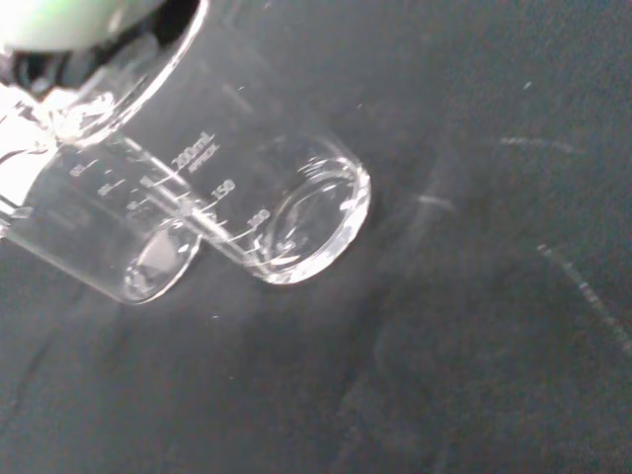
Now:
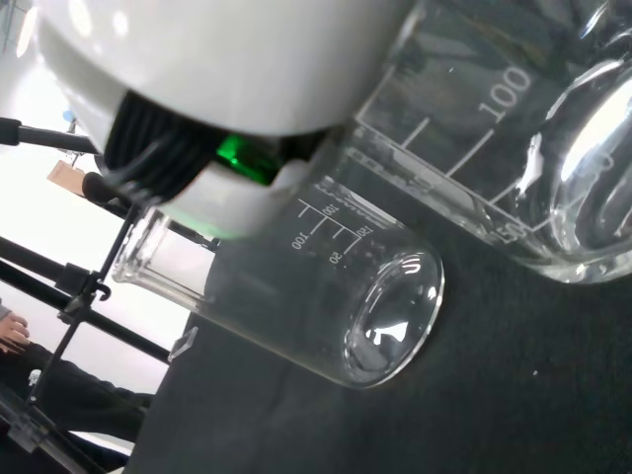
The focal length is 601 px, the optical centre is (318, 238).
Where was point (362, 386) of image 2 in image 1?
[133, 303]
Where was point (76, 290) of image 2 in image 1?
out of view
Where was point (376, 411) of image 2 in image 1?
[136, 321]
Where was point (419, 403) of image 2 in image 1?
[161, 321]
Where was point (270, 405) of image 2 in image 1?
[68, 302]
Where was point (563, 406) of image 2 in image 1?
[225, 337]
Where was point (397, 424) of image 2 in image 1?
[145, 332]
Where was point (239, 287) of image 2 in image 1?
[48, 222]
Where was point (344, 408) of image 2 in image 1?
[117, 315]
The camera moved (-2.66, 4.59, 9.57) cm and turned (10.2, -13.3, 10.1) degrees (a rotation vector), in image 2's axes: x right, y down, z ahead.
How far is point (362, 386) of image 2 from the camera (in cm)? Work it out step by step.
In image 1: (133, 303)
Lens distortion: small
Without the rotation = (133, 303) rotated by (-10.2, 13.3, -10.1) degrees = (297, 429)
Parallax in x = 297 - 362 = -65 px
Pixels from centre = 297 - 318 = -21 px
Depth = (focal length * move right - pixels from centre * move ahead) / parallax = (601 * (-2.66) - (-21) * 9.57) / (-65) = (-1598.66 - (-200.97)) / (-65) = -1397.69 / (-65) = 21.5 cm
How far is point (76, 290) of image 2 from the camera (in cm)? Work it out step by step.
In image 1: out of view, so can't triangulate
Estimated depth ≈ 68.1 cm
